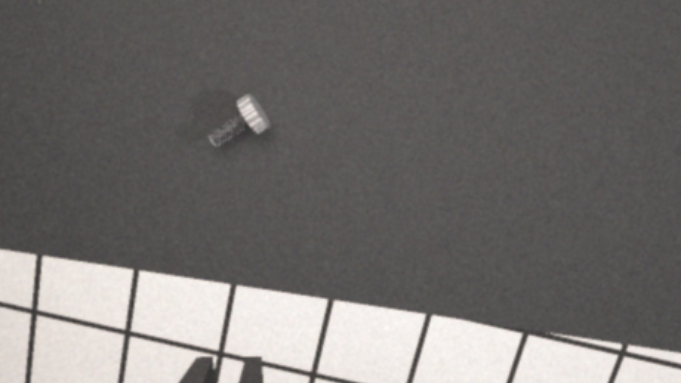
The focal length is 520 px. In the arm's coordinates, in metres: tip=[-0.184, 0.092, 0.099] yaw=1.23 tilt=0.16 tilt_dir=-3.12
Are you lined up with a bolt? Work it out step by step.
Bolt: at (242, 121)
Spot straight below the gripper: (304, 217)
Offset right in the picture ≈ -0.029 m
Offset up in the picture ≈ 0.051 m
Picture right, in the arm's axes = (cos(yaw), sin(yaw)) = (cos(1.23), sin(1.23)) = (0.334, 0.942)
Picture up, in the arm's axes = (-sin(yaw), cos(yaw)) = (-0.942, 0.334)
Move = offset right * picture right + offset up * picture up = -0.029 * (0.334, 0.942) + 0.051 * (-0.942, 0.334) = (-0.058, -0.010) m
Target = tip + move = (-0.184, 0.092) + (-0.058, -0.010) = (-0.242, 0.082) m
Distance to move = sqrt((-0.058)^2 + (-0.010)^2) = 0.059 m
Lined up (within 0.02 m)? 0.059 >= 0.02, so no
